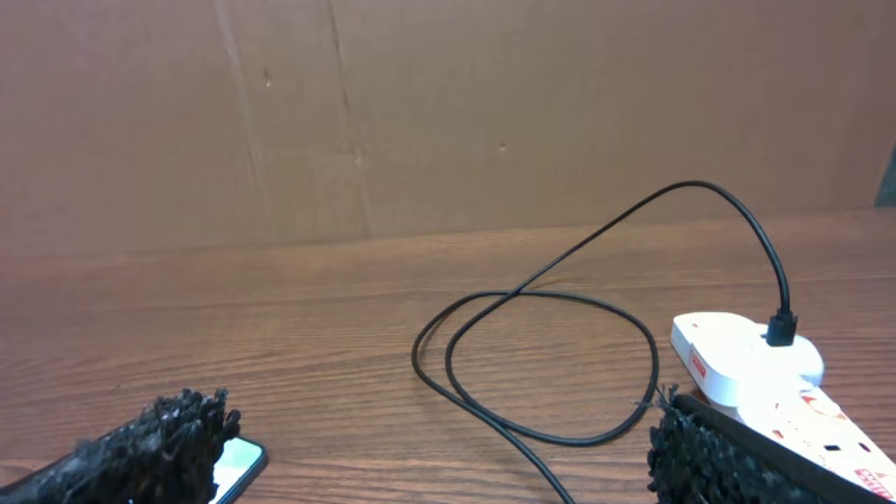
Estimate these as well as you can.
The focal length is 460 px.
The gripper needs to line up with the black plug; what side-to-side move does that take? A rough figure will do.
Right by 8 inches.
How far is the black plug beyond where the jaws currently end, along the gripper axis? A rough figure will do.
6 inches.
